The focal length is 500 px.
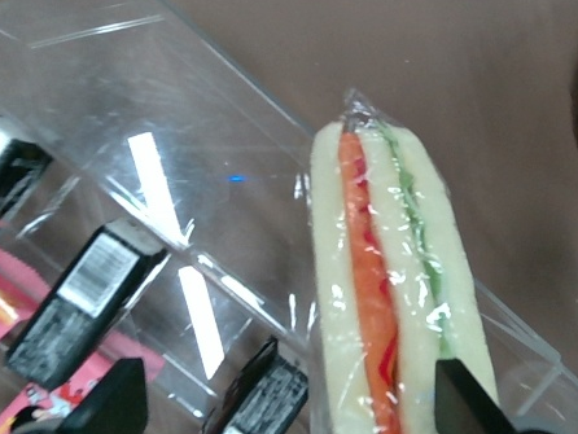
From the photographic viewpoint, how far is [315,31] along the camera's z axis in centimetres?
35.2

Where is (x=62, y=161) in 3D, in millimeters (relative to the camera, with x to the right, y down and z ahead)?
(-94, -24, 214)

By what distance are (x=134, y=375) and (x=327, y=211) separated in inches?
3.19

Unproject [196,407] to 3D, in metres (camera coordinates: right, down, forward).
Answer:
(-0.067, 0.139, 0.378)

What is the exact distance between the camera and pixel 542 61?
36.2 centimetres

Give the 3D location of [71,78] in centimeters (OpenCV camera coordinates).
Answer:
(-8.9, -5.7, 20.9)

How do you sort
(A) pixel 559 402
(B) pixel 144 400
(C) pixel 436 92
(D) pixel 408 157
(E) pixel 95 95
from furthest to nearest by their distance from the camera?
(C) pixel 436 92
(A) pixel 559 402
(E) pixel 95 95
(D) pixel 408 157
(B) pixel 144 400

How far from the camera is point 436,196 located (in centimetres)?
17.7

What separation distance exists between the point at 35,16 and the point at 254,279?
0.467 ft

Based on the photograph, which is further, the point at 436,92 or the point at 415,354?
the point at 436,92

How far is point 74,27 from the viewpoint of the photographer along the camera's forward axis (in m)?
0.207

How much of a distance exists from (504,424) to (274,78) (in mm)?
296

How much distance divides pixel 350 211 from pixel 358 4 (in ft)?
0.768

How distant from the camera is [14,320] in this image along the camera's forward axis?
303mm

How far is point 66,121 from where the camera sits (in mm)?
212

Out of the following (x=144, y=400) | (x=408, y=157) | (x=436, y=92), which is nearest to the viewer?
(x=144, y=400)

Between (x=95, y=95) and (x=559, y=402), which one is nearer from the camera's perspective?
(x=95, y=95)

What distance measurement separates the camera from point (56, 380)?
22.8 cm

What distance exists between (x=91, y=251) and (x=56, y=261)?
14.1 centimetres

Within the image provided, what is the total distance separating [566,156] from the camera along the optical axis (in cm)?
37.2

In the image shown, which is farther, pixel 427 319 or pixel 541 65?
pixel 541 65

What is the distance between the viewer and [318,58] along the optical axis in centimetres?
35.4

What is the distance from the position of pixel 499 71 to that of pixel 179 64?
10.17 inches
